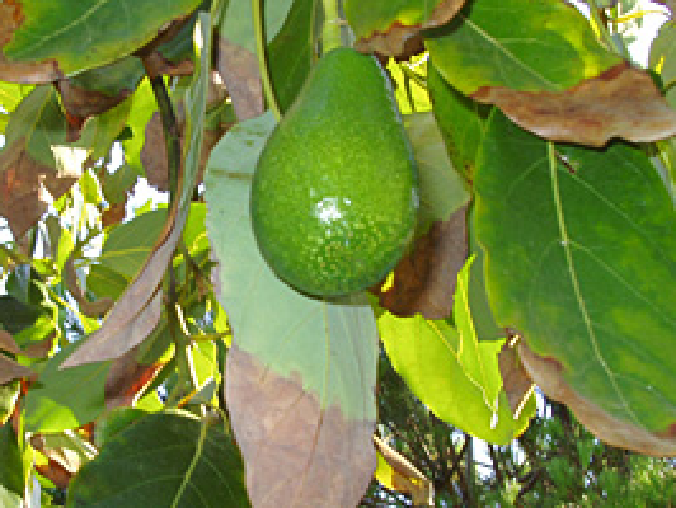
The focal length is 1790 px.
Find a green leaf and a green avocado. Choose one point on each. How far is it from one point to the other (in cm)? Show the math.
Green leaf: at (288, 372), depth ≈ 75.4 cm
Green avocado: at (336, 181), depth ≈ 72.7 cm
Gap across the image ≈ 8.0 cm
Depth gap = 75.4 - 72.7 = 2.7 cm
Straight-line distance = √(gap across the image² + depth gap²) = √(8.0² + 2.7²) = 8.4 cm
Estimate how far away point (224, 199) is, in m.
0.772
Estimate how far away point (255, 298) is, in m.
0.776
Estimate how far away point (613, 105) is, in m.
0.687
